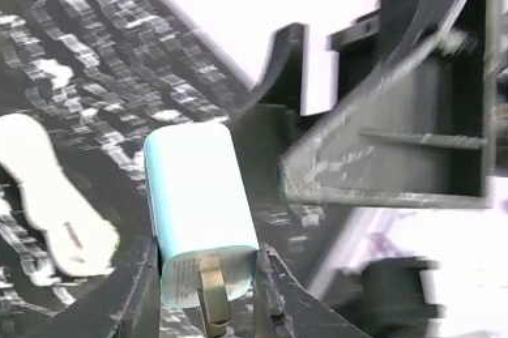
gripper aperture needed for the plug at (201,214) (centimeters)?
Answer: Best guess: 2.5 centimeters.
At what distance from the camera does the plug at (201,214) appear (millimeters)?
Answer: I'd say 131 millimeters.
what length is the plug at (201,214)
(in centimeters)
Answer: Roughly 5.9 centimeters at its longest.
